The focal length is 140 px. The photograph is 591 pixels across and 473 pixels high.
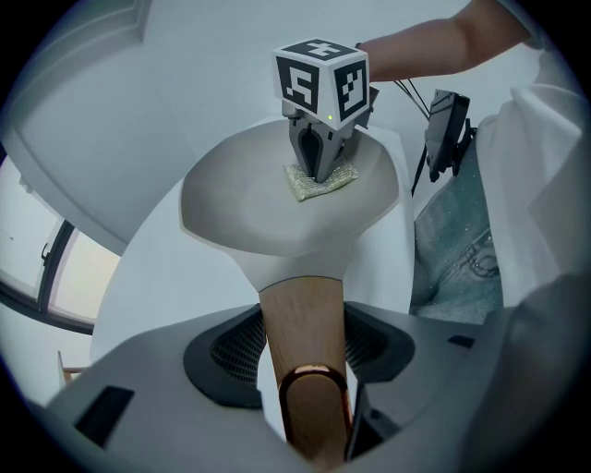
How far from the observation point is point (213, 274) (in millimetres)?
208

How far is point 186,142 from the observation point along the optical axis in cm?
85.0

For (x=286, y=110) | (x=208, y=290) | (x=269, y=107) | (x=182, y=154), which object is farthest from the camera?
(x=182, y=154)

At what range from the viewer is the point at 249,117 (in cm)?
60.2

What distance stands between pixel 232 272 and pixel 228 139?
0.255m

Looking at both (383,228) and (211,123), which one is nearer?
(383,228)

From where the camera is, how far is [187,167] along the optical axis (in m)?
0.985

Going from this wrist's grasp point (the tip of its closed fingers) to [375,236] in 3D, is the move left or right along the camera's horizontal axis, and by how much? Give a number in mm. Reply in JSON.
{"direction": "right", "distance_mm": 114}

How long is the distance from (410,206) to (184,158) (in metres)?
1.501

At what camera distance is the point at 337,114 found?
0.109 m

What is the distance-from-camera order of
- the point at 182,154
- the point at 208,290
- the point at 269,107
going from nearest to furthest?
1. the point at 208,290
2. the point at 269,107
3. the point at 182,154

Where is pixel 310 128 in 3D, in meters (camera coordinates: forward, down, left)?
(0.181, -0.162, -0.020)

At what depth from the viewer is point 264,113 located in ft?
1.851

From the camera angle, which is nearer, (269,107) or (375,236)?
(375,236)

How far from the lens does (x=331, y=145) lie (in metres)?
0.175

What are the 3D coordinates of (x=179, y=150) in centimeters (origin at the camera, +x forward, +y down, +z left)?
(84.0, -70.6, 97.1)

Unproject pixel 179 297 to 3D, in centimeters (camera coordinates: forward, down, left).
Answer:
(19.3, 10.9, 20.9)

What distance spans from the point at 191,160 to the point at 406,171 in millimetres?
1502

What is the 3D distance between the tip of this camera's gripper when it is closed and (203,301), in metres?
0.186

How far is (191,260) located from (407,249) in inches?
14.74

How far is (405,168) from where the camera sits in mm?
276

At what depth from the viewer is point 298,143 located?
8.26 inches

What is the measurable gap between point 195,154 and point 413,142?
4.956 feet

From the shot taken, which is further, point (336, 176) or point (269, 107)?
point (269, 107)

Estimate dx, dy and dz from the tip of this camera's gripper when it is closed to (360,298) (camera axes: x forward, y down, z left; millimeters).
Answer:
(55, 30, -75)

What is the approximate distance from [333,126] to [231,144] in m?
0.220

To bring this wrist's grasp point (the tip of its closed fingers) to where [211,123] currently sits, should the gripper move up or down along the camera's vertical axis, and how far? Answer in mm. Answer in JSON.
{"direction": "up", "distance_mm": 783}
